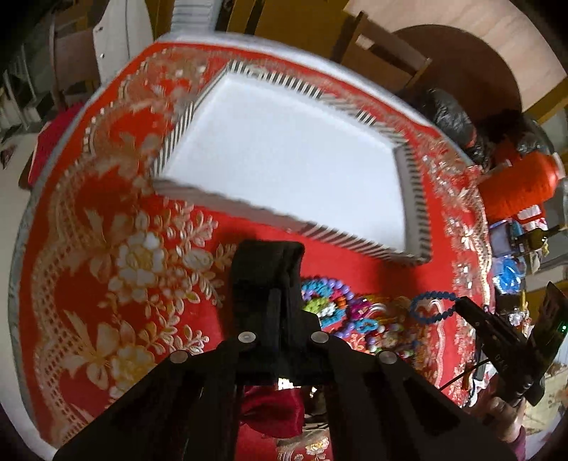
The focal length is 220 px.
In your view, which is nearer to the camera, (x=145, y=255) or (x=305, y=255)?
(x=145, y=255)

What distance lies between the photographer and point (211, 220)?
0.647ft

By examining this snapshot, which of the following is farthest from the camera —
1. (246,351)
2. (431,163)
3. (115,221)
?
(431,163)

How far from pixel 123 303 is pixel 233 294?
10.5 centimetres

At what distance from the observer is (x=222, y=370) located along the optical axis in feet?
0.199

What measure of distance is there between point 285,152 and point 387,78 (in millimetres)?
858

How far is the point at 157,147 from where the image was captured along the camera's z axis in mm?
198

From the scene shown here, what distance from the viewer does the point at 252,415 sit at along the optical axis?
0.434ft

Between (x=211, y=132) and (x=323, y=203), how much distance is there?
156 millimetres

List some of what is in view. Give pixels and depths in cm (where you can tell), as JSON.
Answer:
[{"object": "orange lantern", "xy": [518, 184]}, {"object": "red bow", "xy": [273, 411], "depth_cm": 13.5}]

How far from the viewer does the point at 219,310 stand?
175 millimetres

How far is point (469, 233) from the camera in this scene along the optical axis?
1.284 feet

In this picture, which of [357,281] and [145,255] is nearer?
[145,255]

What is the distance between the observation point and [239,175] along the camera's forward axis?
8.67 inches

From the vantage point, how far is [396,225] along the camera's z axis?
0.281 meters

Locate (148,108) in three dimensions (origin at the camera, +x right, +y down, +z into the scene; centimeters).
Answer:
(-17.8, -17.0, 20.8)

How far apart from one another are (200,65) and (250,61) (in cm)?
9.7

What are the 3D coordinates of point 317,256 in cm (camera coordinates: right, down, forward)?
(3.4, 1.9, 22.4)
